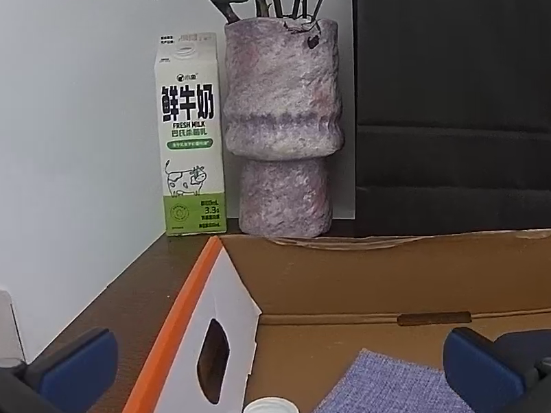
Question: Estimate the milk carton at <188, 88>'s real width, not how big it looks in the image. Use mm. Tell me briefly.
Answer: 71 mm wide.

Question: The length of the milk carton at <188, 88> is what in mm? Tell me briefly.
Answer: 231 mm, roughly.

Question: What's the distance to the black paper bag at <470, 42> from the camera position in mm? Tell me briefly.
Answer: Roughly 486 mm from the viewpoint.

Question: How far would I have to move to get from the milk carton at <188, 88> to the black paper bag at <470, 42> in a straight line in mm? Tell me briefly.
Answer: Just about 308 mm.

